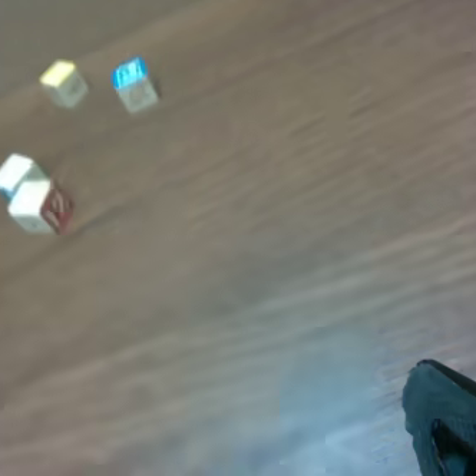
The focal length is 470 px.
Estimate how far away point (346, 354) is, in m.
0.23
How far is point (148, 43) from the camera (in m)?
0.49
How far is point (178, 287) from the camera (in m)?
0.29
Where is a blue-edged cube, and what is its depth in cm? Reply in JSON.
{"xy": [132, 82], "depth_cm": 39.9}
